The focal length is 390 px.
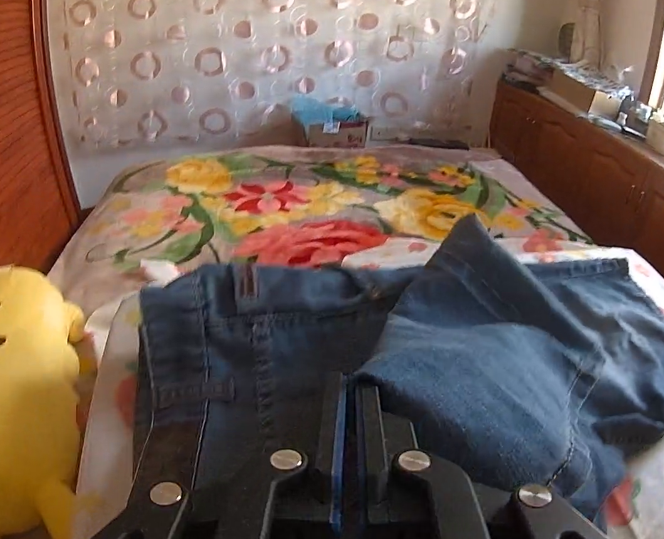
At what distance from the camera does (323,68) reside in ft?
5.789

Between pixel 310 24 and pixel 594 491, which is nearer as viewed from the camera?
pixel 594 491

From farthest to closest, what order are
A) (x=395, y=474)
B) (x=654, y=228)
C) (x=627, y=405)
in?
1. (x=654, y=228)
2. (x=627, y=405)
3. (x=395, y=474)

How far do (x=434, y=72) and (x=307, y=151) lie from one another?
1.032 metres

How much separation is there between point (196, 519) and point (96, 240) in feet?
3.063

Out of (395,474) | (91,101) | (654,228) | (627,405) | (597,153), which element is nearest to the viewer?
(395,474)

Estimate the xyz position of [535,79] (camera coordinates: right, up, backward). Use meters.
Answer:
(1.075, 1.044, -1.699)

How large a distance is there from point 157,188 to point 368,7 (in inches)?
53.65

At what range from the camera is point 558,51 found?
1808 millimetres

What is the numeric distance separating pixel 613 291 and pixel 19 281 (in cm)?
79.6

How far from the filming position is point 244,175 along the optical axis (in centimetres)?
115.5

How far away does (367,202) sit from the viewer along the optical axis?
1081mm

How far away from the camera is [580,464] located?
0.553 feet

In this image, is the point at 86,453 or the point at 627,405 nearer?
the point at 86,453

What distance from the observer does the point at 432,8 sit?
63.15 inches

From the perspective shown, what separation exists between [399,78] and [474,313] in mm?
1903

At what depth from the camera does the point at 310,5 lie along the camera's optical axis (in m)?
1.542

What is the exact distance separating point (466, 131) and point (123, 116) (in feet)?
6.144

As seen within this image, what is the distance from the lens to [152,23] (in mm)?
1403

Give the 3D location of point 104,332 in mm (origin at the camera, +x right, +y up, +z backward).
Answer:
(-351, -91, -517)

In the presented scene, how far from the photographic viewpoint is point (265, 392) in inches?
9.31

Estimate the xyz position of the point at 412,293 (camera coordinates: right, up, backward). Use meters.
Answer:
(0.056, -0.017, -0.268)

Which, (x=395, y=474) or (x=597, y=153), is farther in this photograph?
(x=597, y=153)
